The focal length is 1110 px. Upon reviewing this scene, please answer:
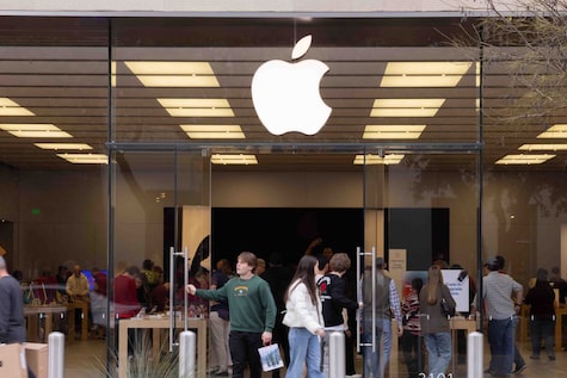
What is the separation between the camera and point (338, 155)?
15.6 meters

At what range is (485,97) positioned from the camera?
1488 centimetres

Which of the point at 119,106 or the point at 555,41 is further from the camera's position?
the point at 119,106

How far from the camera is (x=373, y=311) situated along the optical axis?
1405 centimetres

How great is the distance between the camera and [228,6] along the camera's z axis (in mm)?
14224

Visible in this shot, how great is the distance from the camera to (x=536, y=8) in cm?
1269

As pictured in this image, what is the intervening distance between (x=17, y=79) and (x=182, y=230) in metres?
3.46

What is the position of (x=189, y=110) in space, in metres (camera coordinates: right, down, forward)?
(-1.28, -1.07, 15.15)

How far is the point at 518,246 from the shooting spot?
15.2 metres

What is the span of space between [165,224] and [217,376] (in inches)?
86.5

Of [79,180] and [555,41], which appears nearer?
[555,41]

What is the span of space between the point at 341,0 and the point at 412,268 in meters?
3.65

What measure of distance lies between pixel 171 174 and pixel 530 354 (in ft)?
18.3

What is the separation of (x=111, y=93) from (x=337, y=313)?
448 cm

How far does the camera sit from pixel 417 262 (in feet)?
48.4

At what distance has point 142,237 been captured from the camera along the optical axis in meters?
14.9

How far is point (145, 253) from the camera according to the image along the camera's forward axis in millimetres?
14886

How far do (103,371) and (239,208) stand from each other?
23.9 ft

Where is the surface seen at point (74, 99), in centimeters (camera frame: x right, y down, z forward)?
(-297, -127, 1587)

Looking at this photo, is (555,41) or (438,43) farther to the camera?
(438,43)

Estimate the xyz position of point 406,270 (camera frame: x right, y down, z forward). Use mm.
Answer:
(1644, 1085, 14738)
